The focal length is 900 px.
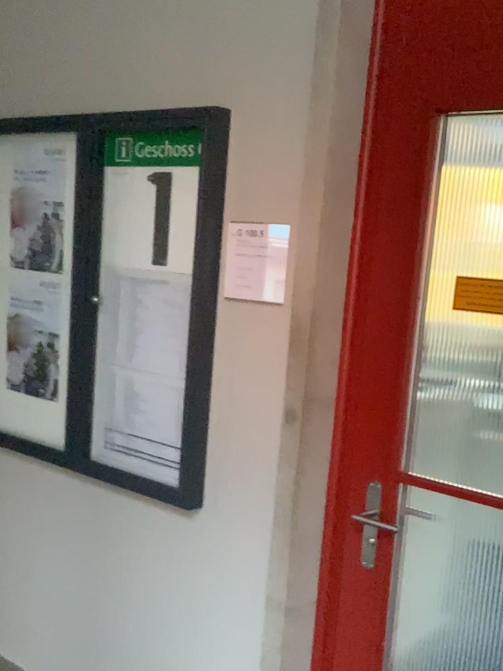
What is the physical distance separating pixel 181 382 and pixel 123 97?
0.89 metres

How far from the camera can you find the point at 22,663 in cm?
318

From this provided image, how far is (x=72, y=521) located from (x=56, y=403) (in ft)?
1.31

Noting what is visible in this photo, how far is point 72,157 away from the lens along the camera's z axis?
289 centimetres

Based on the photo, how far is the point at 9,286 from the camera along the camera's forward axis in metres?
3.16

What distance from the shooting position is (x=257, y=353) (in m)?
2.43

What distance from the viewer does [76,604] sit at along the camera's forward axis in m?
2.97

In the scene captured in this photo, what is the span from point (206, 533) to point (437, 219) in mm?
1106

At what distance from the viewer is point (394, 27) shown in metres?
2.22

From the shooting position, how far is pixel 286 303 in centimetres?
233

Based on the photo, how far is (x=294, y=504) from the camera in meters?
2.31

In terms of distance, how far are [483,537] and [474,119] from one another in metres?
0.97

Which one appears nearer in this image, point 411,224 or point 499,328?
point 499,328

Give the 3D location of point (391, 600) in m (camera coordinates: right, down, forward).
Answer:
(0.36, 0.68, 2.28)

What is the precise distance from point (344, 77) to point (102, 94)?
2.94ft

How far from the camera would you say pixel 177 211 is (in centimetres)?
260

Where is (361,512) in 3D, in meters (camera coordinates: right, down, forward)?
(0.28, 0.45, 2.25)

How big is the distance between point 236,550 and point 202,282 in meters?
0.76

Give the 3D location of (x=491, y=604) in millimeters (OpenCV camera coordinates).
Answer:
(561, 630, 2080)
